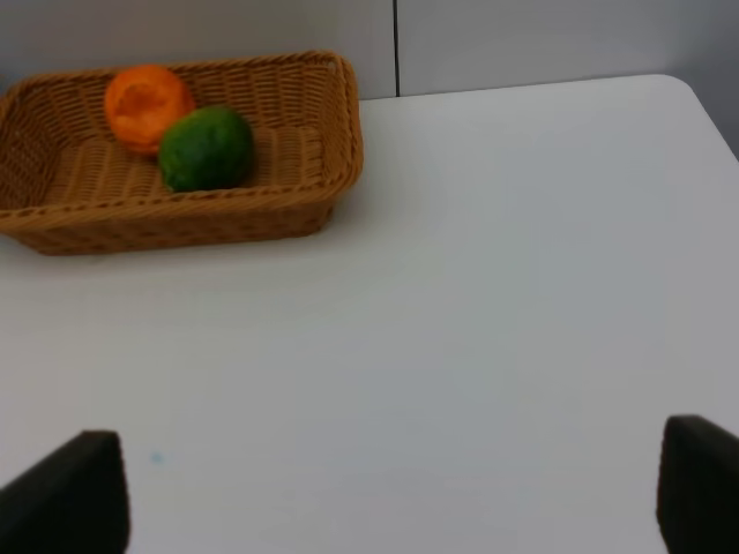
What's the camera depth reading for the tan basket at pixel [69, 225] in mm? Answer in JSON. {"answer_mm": 483}
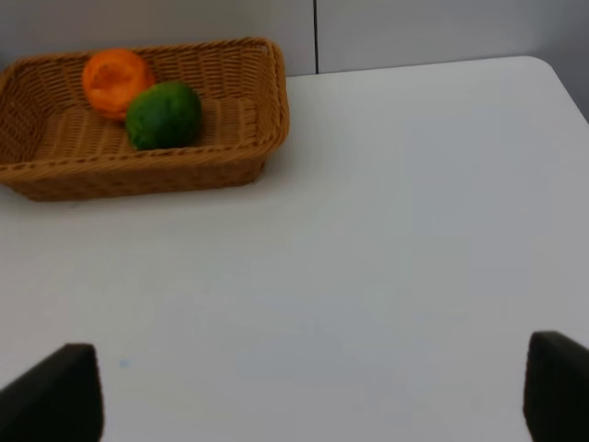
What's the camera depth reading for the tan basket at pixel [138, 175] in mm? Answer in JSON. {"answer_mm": 505}
